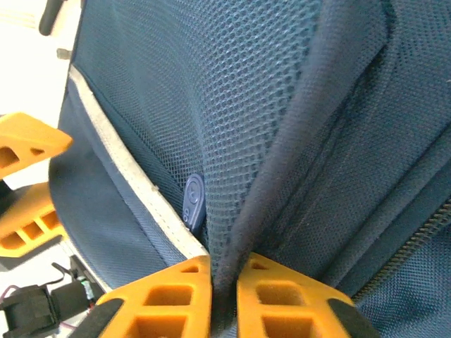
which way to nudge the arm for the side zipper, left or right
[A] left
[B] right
B
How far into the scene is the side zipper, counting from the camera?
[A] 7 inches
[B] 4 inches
B
